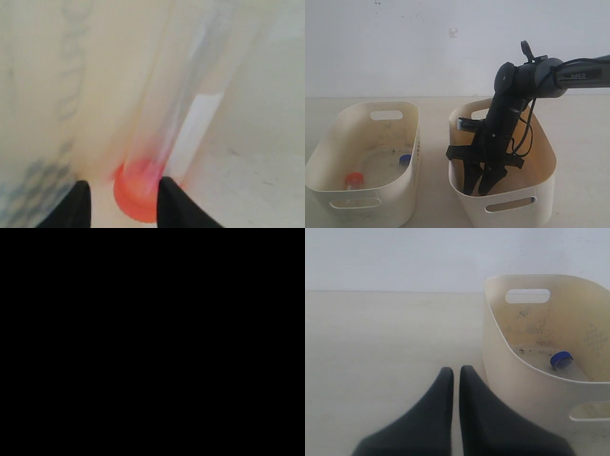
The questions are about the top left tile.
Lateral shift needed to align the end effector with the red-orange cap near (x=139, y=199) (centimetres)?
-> right by 0.9 cm
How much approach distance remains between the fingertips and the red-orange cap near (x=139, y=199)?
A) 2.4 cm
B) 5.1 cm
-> A
